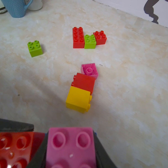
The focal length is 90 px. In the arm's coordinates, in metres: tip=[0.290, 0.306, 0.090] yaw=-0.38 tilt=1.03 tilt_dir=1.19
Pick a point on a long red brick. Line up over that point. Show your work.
Long red brick: pixel (77, 38)
Going straight down, the gripper lands at: (71, 134)
Offset right in the image ≈ 0.016 m
Offset up in the image ≈ 0.233 m
Image right, in the arm's axes = (cos(yaw), sin(yaw)) = (cos(-0.38), sin(-0.38)) = (0.929, -0.371)
Image up, in the arm's axes = (-sin(yaw), cos(yaw)) = (0.371, 0.929)
Move = offset right × image right + offset up × image up = 0.016 × (0.929, -0.371) + 0.233 × (0.371, 0.929) = (0.101, 0.211) m
Goal = tip + move = (0.290, 0.306) + (0.101, 0.211) = (0.391, 0.517) m
Distance to move = √(0.101² + 0.211²) = 0.234 m
Already lined up (within 0.02 m)? 0.234 ≥ 0.02, so no
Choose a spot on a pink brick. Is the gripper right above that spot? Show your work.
Pink brick: pixel (71, 146)
Going straight down, the gripper lands at: (71, 134)
Offset right in the image ≈ 0.000 m
Offset up in the image ≈ -0.010 m
Image right, in the arm's axes = (cos(yaw), sin(yaw)) = (cos(-0.38), sin(-0.38)) = (0.929, -0.371)
Image up, in the arm's axes = (-sin(yaw), cos(yaw)) = (0.371, 0.929)
Move = offset right × image right + offset up × image up = 0.000 × (0.929, -0.371) + (-0.010) × (0.371, 0.929) = (-0.004, -0.009) m
Goal = tip + move = (0.290, 0.306) + (-0.004, -0.009) = (0.286, 0.297) m
Distance to move = √((-0.004)² + (-0.009)²) = 0.010 m
Lined up (within 0.02 m)? 0.010 < 0.02, so yes
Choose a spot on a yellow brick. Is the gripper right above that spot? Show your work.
Yellow brick: pixel (77, 98)
Going straight down, the gripper lands at: (71, 134)
Offset right in the image ≈ 0.011 m
Offset up in the image ≈ 0.057 m
Image right, in the arm's axes = (cos(yaw), sin(yaw)) = (cos(-0.38), sin(-0.38)) = (0.929, -0.371)
Image up, in the arm's axes = (-sin(yaw), cos(yaw)) = (0.371, 0.929)
Move = offset right × image right + offset up × image up = 0.011 × (0.929, -0.371) + 0.057 × (0.371, 0.929) = (0.031, 0.049) m
Goal = tip + move = (0.290, 0.306) + (0.031, 0.049) = (0.321, 0.355) m
Distance to move = √(0.031² + 0.049²) = 0.058 m
Lined up (within 0.02 m)? 0.058 ≥ 0.02, so no
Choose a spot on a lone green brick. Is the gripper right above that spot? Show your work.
Lone green brick: pixel (34, 48)
Going straight down, the gripper lands at: (71, 134)
Offset right in the image ≈ -0.096 m
Offset up in the image ≈ 0.187 m
Image right, in the arm's axes = (cos(yaw), sin(yaw)) = (cos(-0.38), sin(-0.38)) = (0.929, -0.371)
Image up, in the arm's axes = (-sin(yaw), cos(yaw)) = (0.371, 0.929)
Move = offset right × image right + offset up × image up = -0.096 × (0.929, -0.371) + 0.187 × (0.371, 0.929) = (-0.020, 0.209) m
Goal = tip + move = (0.290, 0.306) + (-0.020, 0.209) = (0.270, 0.515) m
Distance to move = √((-0.020)² + 0.209²) = 0.210 m
Lined up (within 0.02 m)? 0.210 ≥ 0.02, so no
